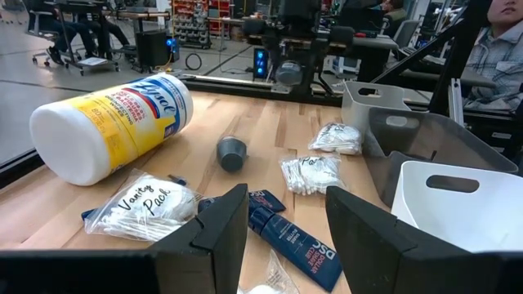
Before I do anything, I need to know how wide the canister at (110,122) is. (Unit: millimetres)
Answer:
Roughly 103 millimetres.
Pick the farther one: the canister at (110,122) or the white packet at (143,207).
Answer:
Probably the canister.
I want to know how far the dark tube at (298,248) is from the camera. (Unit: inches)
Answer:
The dark tube at (298,248) sits about 10.3 inches away.
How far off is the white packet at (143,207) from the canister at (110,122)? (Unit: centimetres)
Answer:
They're about 12.0 centimetres apart.
